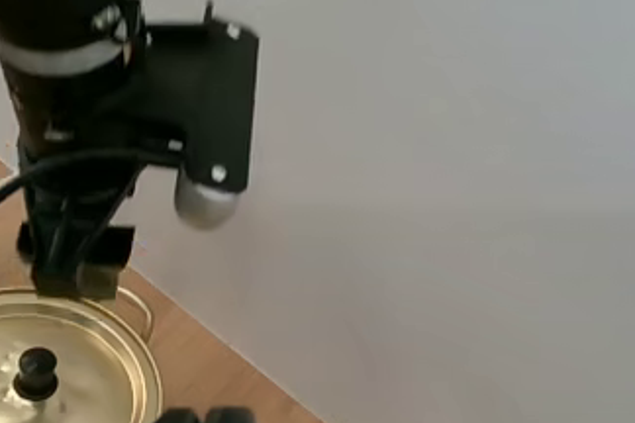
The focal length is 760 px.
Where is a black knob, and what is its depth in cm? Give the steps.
Pixel: (38, 363)
Edges: (36, 347), (36, 400)
Span in the image = 400 - 347 = 53 px
Physical span ≈ 3.4 cm
Distance from the camera = focal length * physical span / span in the image = 760 * 3.4 / 53 = 48.8 cm
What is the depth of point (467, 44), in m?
0.449
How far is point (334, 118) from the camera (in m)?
0.519
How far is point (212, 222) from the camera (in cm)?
33.3
